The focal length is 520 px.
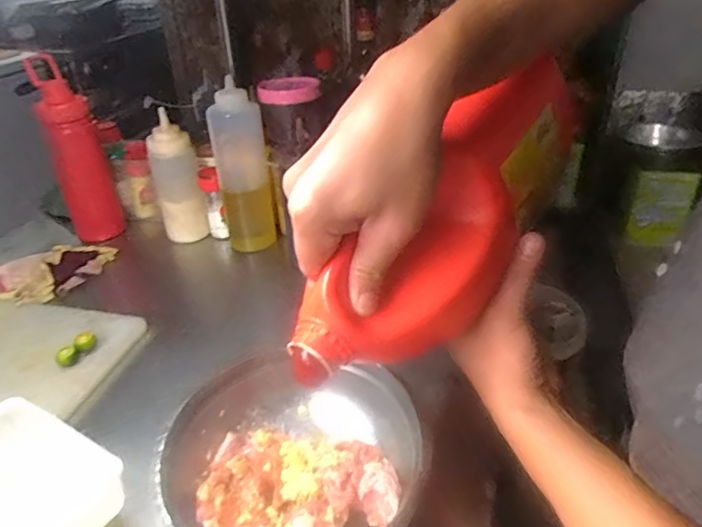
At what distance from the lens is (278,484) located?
38.9 centimetres

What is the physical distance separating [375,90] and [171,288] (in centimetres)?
61.8

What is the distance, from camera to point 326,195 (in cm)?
28.1

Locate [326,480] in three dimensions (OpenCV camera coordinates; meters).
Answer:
(-0.018, 0.161, 0.385)

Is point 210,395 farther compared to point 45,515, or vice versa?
point 210,395

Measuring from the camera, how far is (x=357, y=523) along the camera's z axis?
1.280 ft

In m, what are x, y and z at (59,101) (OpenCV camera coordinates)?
(-0.421, -0.234, 0.751)

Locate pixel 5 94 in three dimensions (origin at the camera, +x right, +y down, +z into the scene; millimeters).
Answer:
(-455, -223, 683)

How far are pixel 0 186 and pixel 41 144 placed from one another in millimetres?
123

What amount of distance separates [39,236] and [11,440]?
689 millimetres

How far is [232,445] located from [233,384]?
0.051 meters

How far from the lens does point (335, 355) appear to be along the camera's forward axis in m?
0.324

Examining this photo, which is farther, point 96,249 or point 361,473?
point 96,249

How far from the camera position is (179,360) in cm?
55.9

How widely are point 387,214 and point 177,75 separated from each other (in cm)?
68.9

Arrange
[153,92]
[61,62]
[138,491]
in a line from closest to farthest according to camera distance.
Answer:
[138,491] → [61,62] → [153,92]

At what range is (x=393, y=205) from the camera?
291 millimetres

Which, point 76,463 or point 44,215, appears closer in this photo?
point 76,463

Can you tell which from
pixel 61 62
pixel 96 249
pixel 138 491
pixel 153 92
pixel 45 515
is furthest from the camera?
pixel 153 92

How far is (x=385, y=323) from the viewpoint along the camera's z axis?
32.9cm

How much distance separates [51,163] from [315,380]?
74.3 cm

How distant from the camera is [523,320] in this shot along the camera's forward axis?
0.369 meters

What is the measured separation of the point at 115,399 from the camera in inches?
20.44
